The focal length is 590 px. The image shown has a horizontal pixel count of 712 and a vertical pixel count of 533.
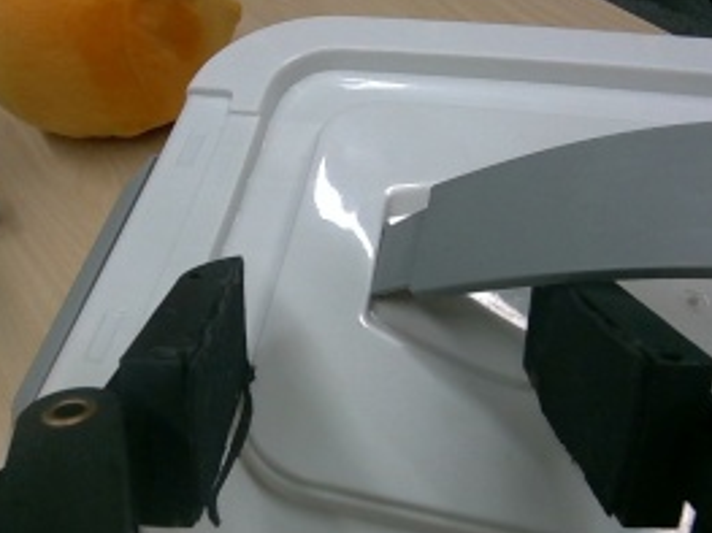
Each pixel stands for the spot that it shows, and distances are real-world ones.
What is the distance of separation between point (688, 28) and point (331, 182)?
1.651m

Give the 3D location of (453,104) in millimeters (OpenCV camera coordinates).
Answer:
(31, -52, 190)

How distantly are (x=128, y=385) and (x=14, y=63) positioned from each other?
0.257 meters

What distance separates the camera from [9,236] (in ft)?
0.985

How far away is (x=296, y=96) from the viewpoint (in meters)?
0.195

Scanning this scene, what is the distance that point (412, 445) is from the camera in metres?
0.112

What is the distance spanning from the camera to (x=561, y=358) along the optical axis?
8.9 cm

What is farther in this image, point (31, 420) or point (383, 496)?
point (383, 496)

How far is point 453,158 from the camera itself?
178 mm

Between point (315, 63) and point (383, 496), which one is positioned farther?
point (315, 63)

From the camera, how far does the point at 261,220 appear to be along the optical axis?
16.6 cm

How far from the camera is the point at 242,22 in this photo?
1.336 feet

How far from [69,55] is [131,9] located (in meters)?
0.036

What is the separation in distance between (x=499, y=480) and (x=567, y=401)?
25mm

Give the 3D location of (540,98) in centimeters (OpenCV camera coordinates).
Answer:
(5.9, -5.4, 19.0)

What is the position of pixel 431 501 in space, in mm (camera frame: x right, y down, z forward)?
(13, 41, 102)

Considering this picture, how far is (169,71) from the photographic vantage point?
28.6 cm

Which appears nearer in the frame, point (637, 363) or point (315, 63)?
point (637, 363)

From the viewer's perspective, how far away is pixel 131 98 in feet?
0.939

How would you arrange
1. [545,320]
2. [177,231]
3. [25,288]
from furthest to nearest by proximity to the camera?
1. [25,288]
2. [177,231]
3. [545,320]

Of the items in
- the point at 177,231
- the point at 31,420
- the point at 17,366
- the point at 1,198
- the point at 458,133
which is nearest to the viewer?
the point at 31,420

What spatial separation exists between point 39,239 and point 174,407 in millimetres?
270
